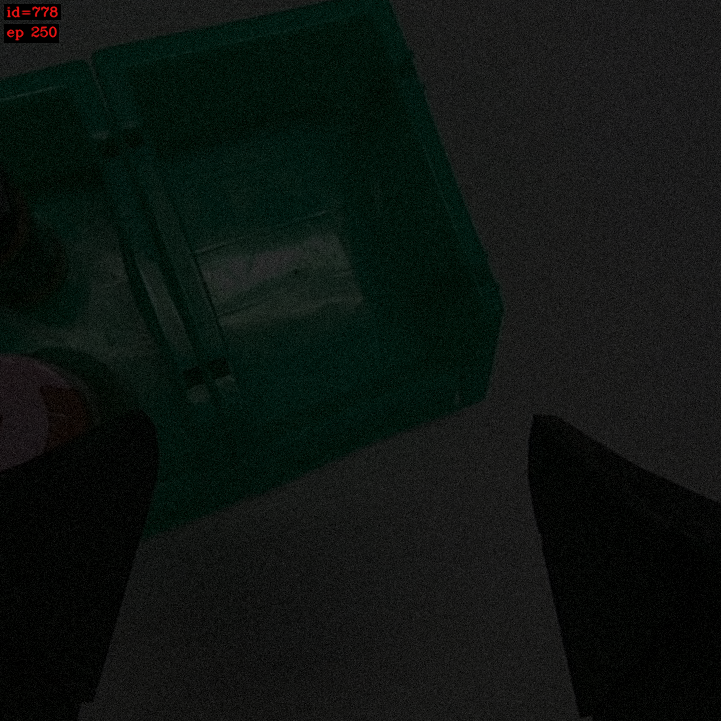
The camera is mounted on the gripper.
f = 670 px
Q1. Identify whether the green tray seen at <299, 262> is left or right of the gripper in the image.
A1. Left.

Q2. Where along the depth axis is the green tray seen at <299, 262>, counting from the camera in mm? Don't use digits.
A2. Three hundred thirty-three millimetres.

